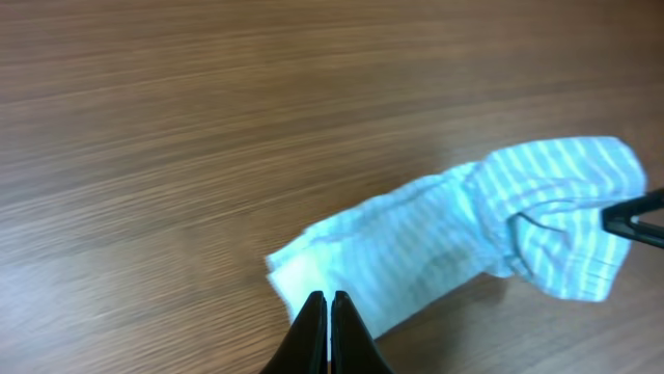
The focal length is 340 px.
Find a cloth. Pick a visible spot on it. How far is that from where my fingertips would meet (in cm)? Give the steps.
Where the fingertips would meet: at (329, 307), depth ≈ 9.5 cm
Cloth: at (499, 217), depth ≈ 22.8 cm
Forward = object depth - fingertip depth = 22.8 - 9.5 = 13.3 cm
Right of the fingertips ≈ 11.4 cm
Down from the fingertips ≈ -1.4 cm
Straight-line distance = √(forward² + right² + down²) = √(13.3² + 11.4² + (-1.4)²) = 17.6 cm
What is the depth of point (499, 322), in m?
0.28
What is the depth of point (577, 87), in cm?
36.9
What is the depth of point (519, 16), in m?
0.37
